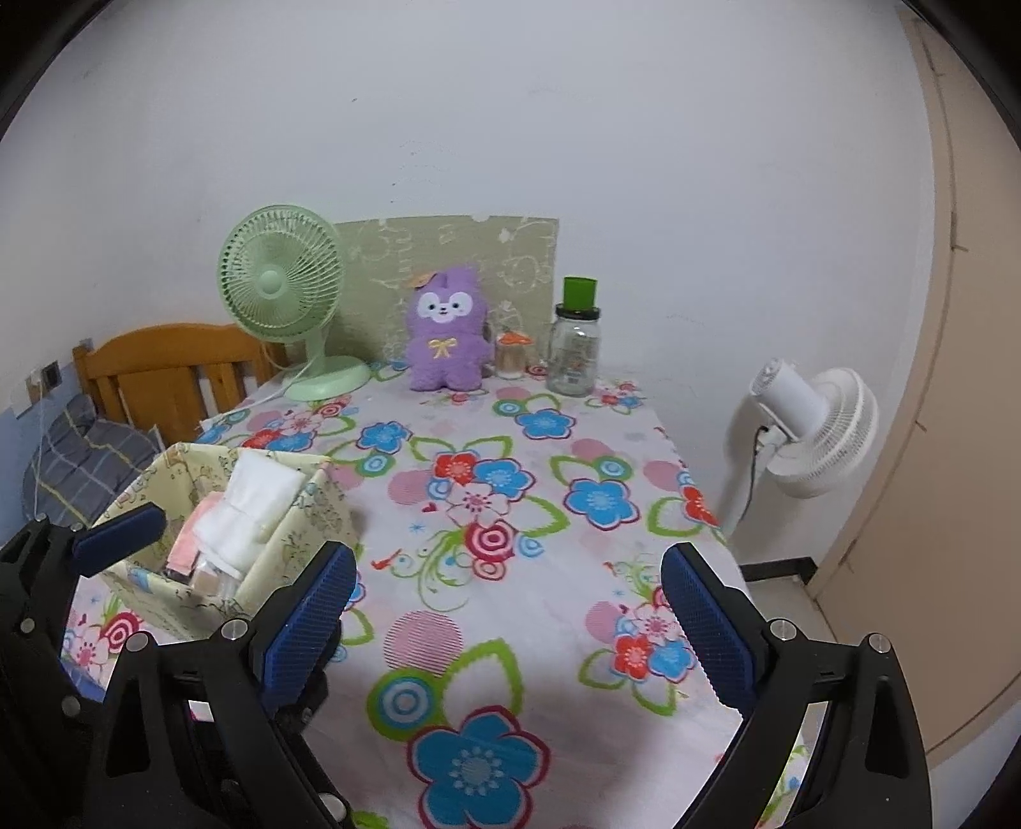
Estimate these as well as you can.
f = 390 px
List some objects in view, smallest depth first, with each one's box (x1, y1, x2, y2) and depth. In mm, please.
white folded towel: [194, 450, 305, 581]; 237 mm
pink cloth: [166, 492, 224, 576]; 241 mm
green electric fan: [218, 205, 370, 401]; 460 mm
white electric fan: [750, 358, 878, 499]; 573 mm
glass jar: [546, 304, 600, 397]; 600 mm
purple plush toy: [406, 265, 494, 391]; 621 mm
small orange-lidded jar: [495, 331, 534, 379]; 679 mm

